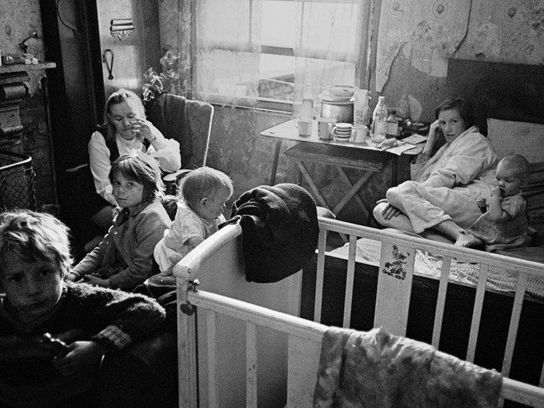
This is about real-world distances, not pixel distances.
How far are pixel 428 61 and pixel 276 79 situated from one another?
110 centimetres

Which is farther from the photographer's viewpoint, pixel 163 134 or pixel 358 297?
pixel 163 134

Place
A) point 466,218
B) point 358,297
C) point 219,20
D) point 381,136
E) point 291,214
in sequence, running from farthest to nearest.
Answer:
1. point 219,20
2. point 381,136
3. point 466,218
4. point 358,297
5. point 291,214

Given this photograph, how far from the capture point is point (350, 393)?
4.17 ft

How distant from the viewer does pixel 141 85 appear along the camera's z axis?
4276mm

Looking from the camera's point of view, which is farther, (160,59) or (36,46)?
(160,59)

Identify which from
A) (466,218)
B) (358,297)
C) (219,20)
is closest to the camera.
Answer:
(358,297)

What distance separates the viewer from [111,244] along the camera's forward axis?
2.21m

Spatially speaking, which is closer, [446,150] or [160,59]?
[446,150]

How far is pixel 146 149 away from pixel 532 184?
2.24m

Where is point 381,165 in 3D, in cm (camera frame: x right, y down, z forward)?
(65, -23, 344)

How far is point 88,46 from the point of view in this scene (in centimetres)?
373

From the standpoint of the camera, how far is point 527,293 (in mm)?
2107

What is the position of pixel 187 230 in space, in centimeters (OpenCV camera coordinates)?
(-27, 9, 189)

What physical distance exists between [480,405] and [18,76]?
2890 mm

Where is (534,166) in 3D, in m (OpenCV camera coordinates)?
(1.37, -0.19, 3.00)

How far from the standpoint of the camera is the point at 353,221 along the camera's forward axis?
405 cm

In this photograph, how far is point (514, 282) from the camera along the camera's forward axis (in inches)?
86.4

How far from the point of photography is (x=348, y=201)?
12.2 feet

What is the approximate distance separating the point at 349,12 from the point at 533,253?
6.71ft

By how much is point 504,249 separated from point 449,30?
1656 millimetres

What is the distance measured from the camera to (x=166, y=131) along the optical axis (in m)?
3.95

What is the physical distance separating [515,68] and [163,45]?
2.51 m
